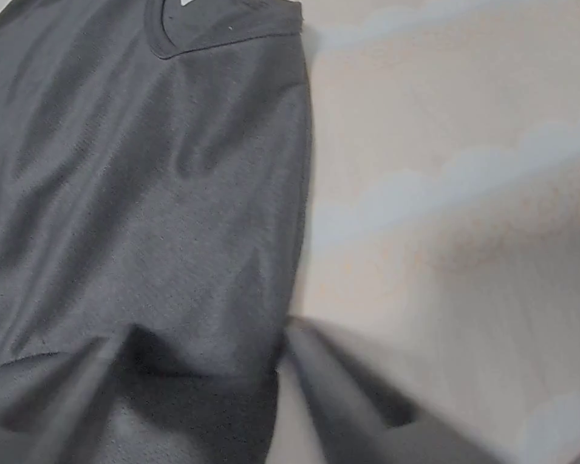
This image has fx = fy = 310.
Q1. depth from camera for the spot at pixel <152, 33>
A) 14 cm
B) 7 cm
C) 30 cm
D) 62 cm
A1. A) 14 cm

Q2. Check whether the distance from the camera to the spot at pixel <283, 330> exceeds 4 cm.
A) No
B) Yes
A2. B) Yes

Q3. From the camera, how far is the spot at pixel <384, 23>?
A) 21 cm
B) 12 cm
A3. B) 12 cm

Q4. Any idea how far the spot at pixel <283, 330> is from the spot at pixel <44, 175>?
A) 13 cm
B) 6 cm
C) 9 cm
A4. A) 13 cm

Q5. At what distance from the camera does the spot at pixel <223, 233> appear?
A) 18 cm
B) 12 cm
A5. B) 12 cm

